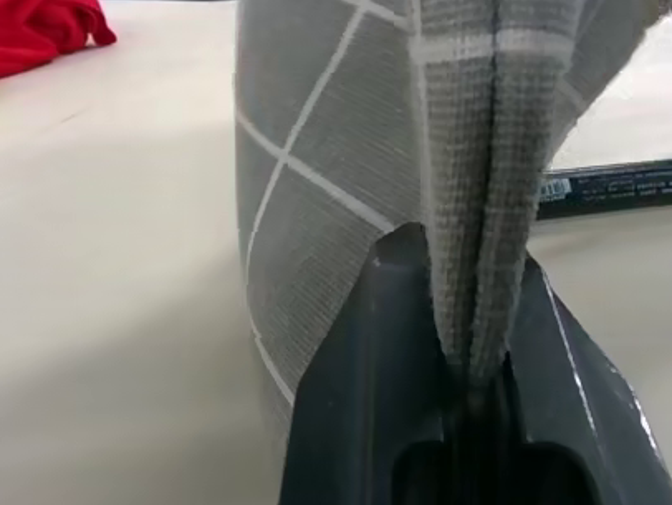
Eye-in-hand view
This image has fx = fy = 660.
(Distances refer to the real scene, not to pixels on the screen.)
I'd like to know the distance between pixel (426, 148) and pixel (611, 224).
Approx. 8.1 in
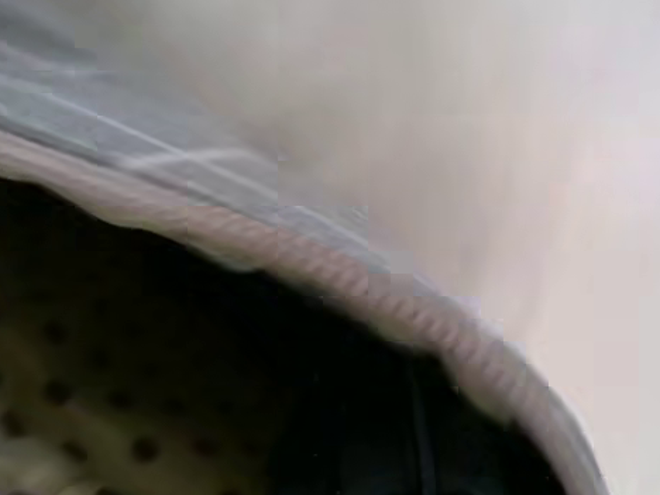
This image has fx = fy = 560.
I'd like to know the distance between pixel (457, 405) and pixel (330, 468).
Approx. 0.6 in
